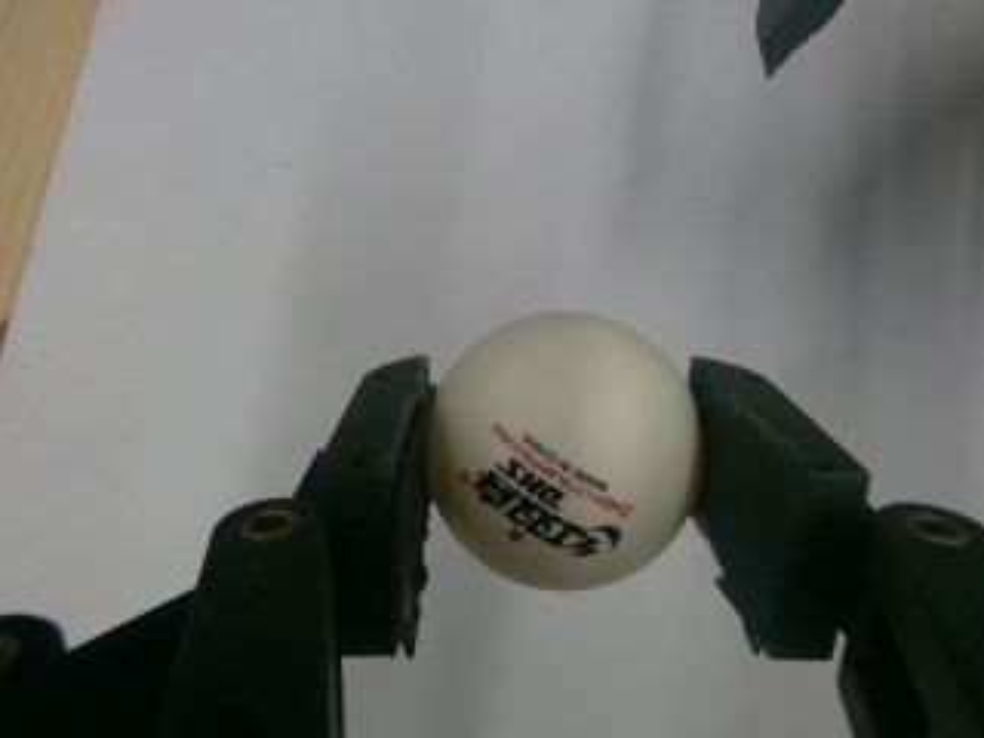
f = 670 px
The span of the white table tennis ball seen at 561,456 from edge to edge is 1.3 inches.
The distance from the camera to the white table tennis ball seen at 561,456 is 3.0 inches.
